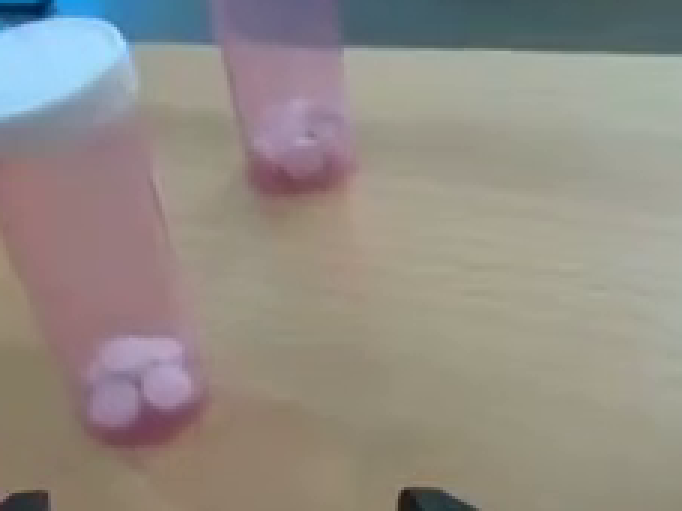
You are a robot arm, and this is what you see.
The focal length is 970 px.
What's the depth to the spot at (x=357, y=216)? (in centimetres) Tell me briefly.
Along the camera's viewing axis, the spot at (x=357, y=216) is 19.2cm out.
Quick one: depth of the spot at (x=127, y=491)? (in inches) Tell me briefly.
From the lens, the spot at (x=127, y=491) is about 5.6in away.
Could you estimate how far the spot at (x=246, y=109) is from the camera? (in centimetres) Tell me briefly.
Along the camera's viewing axis, the spot at (x=246, y=109) is 19.5cm out.
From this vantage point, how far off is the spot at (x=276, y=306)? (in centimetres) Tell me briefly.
The spot at (x=276, y=306) appears at a camera distance of 17.3cm.
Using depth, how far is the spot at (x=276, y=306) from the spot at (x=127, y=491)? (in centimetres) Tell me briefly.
The Euclidean distance from the spot at (x=276, y=306) to the spot at (x=127, y=491) measures 4.6cm.
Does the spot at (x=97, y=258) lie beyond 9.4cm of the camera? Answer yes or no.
Yes.
